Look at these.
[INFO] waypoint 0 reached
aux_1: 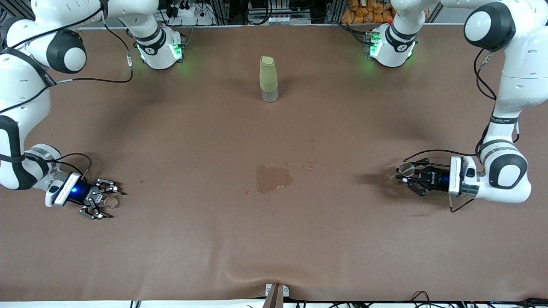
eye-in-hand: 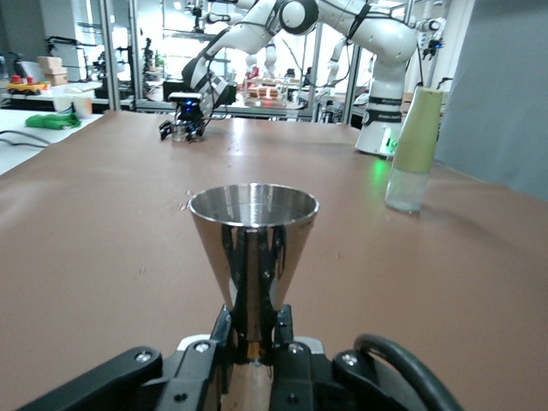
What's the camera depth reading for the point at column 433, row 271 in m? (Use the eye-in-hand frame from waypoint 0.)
Somewhere near 0.462 m.
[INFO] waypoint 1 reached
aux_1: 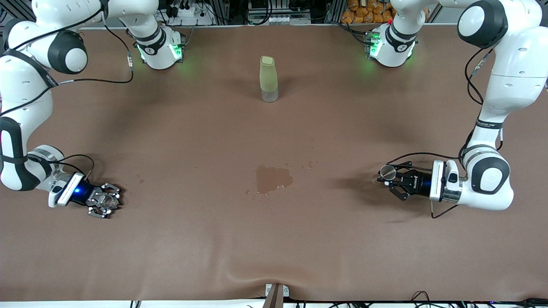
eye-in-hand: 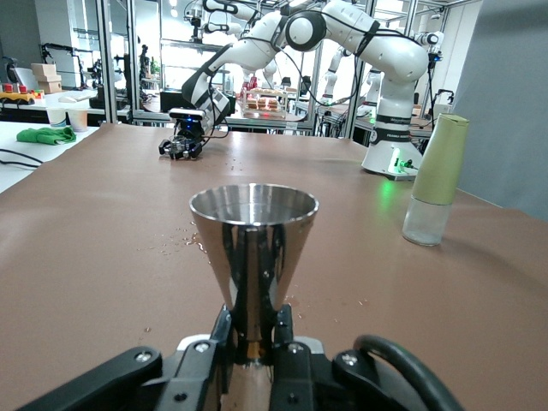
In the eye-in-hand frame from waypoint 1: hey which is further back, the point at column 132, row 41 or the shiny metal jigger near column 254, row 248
The point at column 132, row 41 is more distant.
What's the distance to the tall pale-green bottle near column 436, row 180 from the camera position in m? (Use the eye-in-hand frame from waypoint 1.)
The tall pale-green bottle near column 436, row 180 sits about 0.573 m away.
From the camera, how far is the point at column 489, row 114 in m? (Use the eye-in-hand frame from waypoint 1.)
The depth is 1.628 m.
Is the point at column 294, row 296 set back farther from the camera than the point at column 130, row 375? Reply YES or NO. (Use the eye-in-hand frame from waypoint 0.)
YES
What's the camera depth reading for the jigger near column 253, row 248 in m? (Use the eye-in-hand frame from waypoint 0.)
Estimated at 0.112 m.
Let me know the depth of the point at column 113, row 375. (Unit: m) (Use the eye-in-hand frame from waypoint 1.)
That's 0.101 m.
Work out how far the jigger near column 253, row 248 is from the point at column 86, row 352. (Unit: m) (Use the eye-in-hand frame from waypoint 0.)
0.259 m or so.
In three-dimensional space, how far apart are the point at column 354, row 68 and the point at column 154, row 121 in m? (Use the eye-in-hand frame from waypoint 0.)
Estimated: 1.023 m.
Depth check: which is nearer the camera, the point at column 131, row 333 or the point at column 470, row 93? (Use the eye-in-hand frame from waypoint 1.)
The point at column 131, row 333 sits closer.
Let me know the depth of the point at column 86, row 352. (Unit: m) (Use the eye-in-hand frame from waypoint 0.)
Depth: 0.286 m.
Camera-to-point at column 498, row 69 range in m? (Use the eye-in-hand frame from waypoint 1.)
1.576 m or so.
